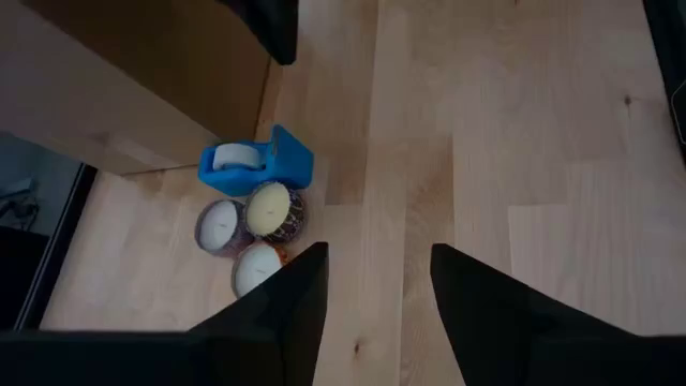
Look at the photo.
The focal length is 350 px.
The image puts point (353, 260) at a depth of 12.9 inches.
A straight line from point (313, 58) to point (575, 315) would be 17.4 inches long.
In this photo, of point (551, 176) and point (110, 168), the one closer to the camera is point (551, 176).
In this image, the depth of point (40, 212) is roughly 81.1 inches.
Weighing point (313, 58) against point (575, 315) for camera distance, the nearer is point (575, 315).
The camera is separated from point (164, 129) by 15.4 inches.
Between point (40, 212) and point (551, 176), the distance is 105.5 inches.
